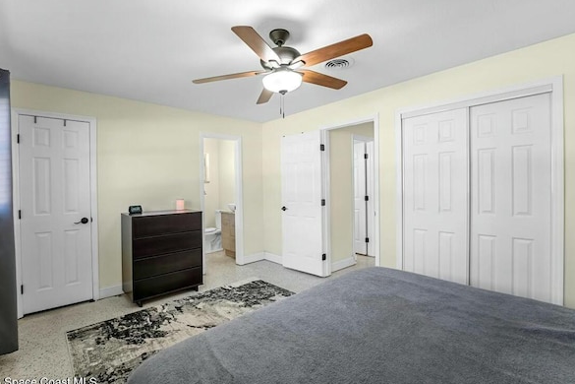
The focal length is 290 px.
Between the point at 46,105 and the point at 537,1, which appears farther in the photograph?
the point at 46,105

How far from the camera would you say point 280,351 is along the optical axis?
1.16 meters

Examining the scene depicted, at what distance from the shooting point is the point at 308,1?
1.77 metres

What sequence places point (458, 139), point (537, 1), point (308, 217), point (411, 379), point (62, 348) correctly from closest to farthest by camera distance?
point (411, 379), point (537, 1), point (62, 348), point (458, 139), point (308, 217)

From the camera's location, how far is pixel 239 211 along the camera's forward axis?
187 inches

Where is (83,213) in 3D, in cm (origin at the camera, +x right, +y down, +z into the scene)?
(-235, 24, 324)

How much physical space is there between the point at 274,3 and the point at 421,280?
2044 millimetres

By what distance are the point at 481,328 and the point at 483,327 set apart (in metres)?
0.02

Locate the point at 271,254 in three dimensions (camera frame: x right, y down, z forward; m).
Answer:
(-0.28, 1.07, 4.94)

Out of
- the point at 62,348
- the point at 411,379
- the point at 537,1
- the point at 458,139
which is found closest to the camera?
the point at 411,379

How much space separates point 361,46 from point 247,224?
11.7 ft

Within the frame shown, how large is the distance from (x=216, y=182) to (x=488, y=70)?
194 inches

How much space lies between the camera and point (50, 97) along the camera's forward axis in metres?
3.01

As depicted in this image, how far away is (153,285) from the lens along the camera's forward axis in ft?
10.6

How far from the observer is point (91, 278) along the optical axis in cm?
329

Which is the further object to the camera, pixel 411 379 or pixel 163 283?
pixel 163 283

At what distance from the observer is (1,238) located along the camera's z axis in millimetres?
1966

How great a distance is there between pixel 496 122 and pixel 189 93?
3.16 m

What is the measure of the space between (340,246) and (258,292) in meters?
1.56

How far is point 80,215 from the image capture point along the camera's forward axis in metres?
3.22

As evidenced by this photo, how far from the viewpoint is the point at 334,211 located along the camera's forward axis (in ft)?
14.2

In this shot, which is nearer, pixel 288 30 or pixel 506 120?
pixel 288 30

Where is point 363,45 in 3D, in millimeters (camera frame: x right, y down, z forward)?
(456, -884, 1759)
